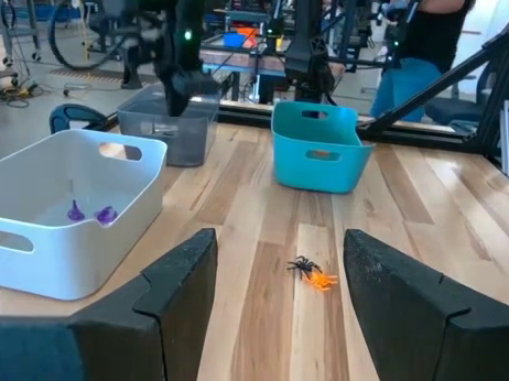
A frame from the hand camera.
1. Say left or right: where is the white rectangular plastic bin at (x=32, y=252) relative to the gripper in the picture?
Left.
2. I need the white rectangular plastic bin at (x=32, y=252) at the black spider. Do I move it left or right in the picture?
Right.
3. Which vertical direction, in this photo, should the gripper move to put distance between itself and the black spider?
Up.
